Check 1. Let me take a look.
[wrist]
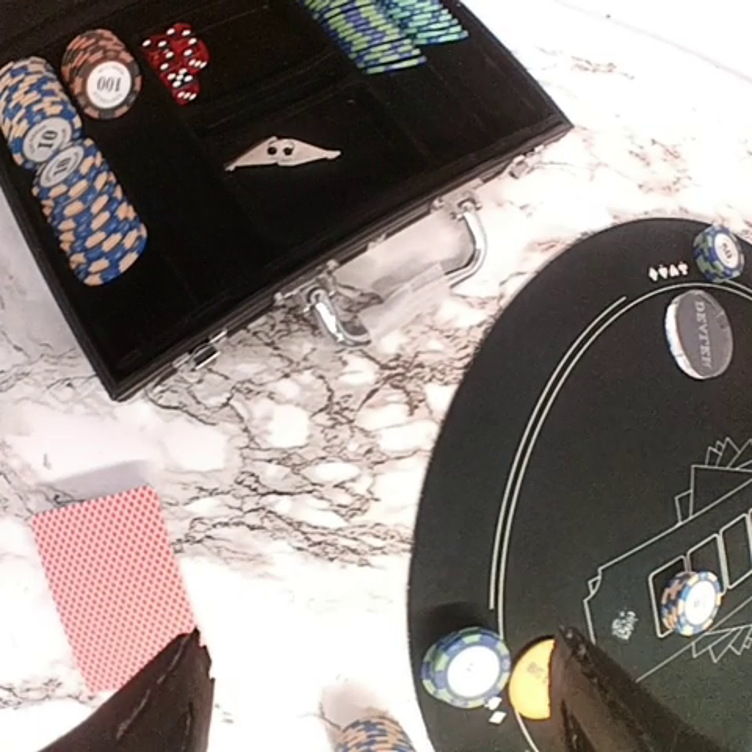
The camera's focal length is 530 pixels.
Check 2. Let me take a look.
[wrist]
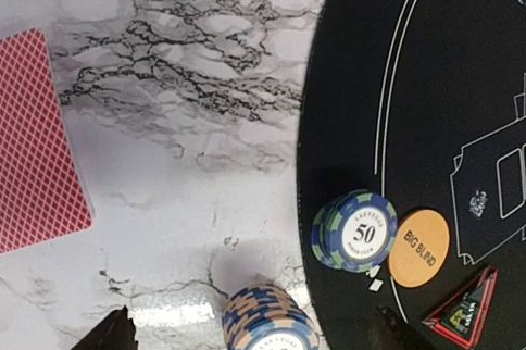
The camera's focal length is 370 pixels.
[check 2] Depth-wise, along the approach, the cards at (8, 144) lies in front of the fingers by six centimetres.
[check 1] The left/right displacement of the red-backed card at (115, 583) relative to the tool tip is twelve centimetres to the left.
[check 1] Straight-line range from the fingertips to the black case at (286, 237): twenty-one centimetres.
